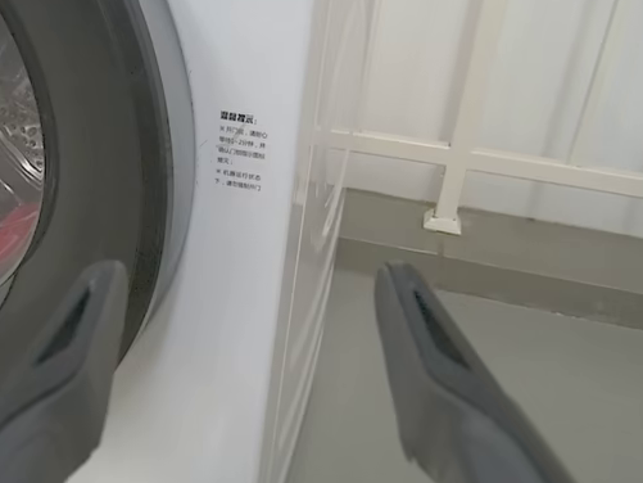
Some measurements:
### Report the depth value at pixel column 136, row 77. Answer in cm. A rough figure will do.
31 cm.

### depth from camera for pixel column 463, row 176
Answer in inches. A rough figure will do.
54 in.

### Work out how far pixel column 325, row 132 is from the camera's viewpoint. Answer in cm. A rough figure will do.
47 cm.

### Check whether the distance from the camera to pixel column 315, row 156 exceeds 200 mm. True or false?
True.

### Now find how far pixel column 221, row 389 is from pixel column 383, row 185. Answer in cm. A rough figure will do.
109 cm.

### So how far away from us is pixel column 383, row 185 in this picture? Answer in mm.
1494 mm.

